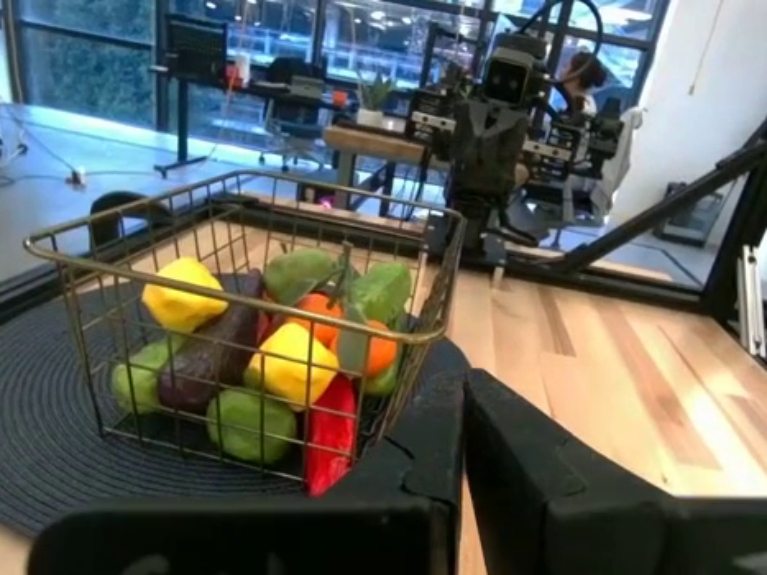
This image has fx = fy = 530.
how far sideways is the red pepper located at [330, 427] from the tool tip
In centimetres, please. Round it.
Should be 6 centimetres left.
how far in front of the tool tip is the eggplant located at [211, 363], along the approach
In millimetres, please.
Estimated 199 millimetres.
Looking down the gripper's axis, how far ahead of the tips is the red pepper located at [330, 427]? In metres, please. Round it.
0.17 metres more.
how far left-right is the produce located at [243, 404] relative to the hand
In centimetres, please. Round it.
It comes to 11 centimetres left.
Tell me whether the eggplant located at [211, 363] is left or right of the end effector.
From what I can see, left.
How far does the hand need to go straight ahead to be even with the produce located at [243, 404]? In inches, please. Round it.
Still 7 inches.
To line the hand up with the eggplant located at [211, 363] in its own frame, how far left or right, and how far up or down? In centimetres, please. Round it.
Go 13 centimetres left and 9 centimetres down.
